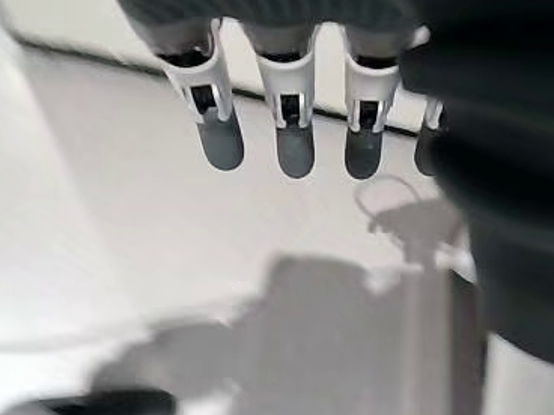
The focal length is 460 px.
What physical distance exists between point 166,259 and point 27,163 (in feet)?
0.68

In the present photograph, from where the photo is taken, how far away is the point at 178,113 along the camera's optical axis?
0.71 metres

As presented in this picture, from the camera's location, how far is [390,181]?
2.381ft

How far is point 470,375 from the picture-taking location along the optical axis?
2.056 feet

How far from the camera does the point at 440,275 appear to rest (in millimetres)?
678

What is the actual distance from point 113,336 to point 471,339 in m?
0.51

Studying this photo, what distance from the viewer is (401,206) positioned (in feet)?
2.33

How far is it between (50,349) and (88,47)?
0.40 metres

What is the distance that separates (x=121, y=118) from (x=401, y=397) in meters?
0.55

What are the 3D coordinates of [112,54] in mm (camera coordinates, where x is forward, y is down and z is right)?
(701, -197, -217)

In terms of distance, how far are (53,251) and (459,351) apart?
572mm

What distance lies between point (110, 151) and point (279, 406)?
16.20 inches

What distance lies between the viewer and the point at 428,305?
0.66 metres

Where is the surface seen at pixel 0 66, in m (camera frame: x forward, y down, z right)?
(0.688, -0.173, -0.354)

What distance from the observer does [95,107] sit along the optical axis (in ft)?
2.26

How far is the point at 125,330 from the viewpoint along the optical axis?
1.922 ft

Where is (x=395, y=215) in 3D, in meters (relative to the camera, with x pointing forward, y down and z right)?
(0.704, 0.013, 0.184)

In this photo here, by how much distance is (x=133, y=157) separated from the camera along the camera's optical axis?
673 millimetres
